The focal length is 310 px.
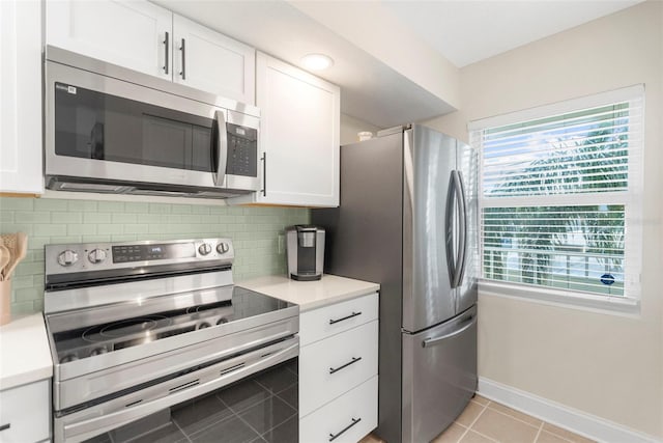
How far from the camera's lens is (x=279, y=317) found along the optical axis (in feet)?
4.37

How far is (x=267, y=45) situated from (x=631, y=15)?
81.2 inches

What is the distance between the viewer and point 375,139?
6.24 feet

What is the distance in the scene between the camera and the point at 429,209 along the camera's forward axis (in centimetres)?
181

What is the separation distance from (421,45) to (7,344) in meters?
2.49

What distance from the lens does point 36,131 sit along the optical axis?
1.03 m

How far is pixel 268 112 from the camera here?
1.68 m

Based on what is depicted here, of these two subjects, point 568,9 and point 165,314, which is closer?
point 165,314

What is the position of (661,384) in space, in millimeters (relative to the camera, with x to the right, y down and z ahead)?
(1792, 883, 1702)

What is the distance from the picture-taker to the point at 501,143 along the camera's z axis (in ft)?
7.64

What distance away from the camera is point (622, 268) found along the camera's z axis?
1.85 m

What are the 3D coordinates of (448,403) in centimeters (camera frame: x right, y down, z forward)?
(73, 113, 195)

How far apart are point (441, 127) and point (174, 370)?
251 centimetres

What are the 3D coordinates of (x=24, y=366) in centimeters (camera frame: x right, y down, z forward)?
(-79, 37, 81)

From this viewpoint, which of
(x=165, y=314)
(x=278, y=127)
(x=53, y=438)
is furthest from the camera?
(x=278, y=127)

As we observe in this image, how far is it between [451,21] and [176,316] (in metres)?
2.23

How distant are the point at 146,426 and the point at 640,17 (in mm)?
3012

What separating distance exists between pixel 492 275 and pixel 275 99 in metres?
2.00

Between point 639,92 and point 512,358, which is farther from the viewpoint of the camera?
point 512,358

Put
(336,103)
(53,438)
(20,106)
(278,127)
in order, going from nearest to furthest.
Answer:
(53,438) < (20,106) < (278,127) < (336,103)

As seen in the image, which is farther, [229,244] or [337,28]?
[229,244]

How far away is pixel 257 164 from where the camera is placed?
160 centimetres

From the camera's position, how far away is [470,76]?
246cm
